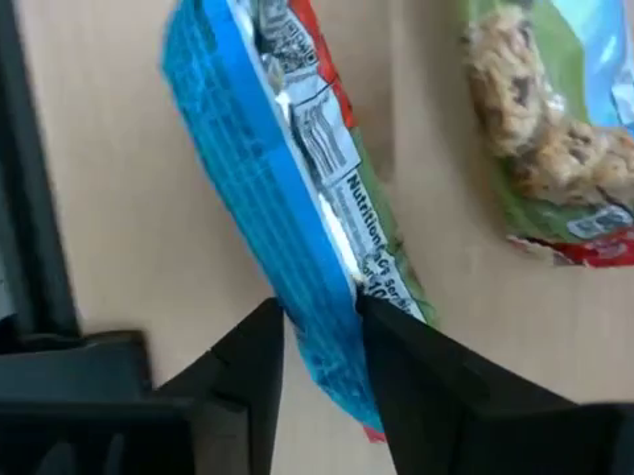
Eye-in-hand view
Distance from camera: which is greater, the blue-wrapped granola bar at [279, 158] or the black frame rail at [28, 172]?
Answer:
black frame rail
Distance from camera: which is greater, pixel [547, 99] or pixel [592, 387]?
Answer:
pixel [592, 387]
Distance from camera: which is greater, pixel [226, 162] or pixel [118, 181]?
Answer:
pixel [118, 181]
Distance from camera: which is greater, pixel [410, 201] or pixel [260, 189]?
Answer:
pixel [410, 201]
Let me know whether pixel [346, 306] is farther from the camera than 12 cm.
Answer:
No
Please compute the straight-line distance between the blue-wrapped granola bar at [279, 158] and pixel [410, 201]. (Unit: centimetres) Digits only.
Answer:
4.4
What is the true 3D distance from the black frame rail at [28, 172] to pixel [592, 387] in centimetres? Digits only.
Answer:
16.4
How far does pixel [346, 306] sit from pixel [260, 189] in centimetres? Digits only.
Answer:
2.9
